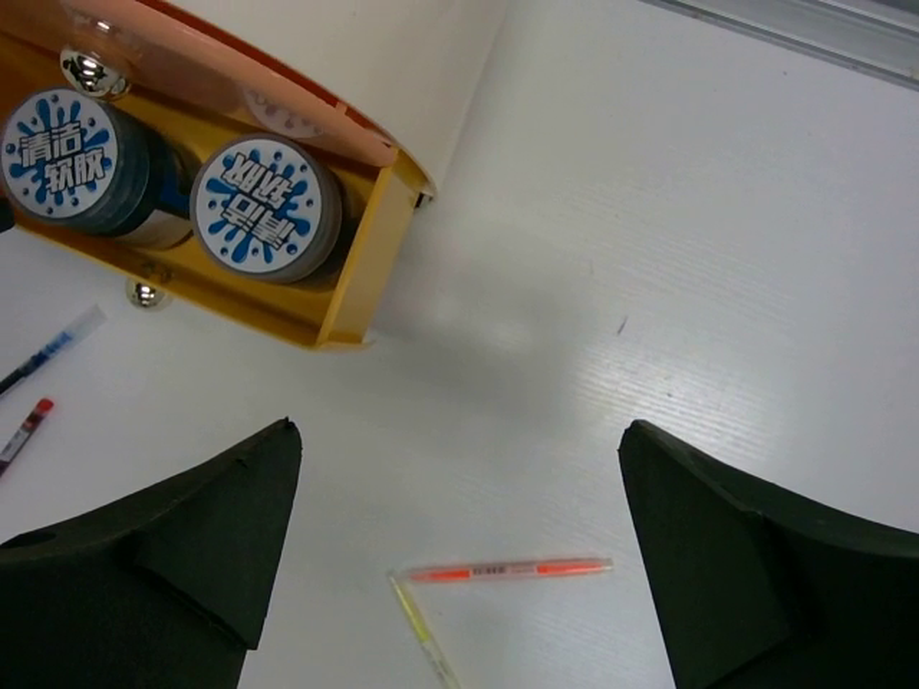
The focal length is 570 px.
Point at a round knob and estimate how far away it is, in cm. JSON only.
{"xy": [94, 79], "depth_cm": 20.6}
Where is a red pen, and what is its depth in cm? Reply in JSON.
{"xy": [46, 405], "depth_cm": 44.5}
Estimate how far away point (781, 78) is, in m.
0.378
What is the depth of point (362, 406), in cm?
41.8
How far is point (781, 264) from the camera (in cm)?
38.1
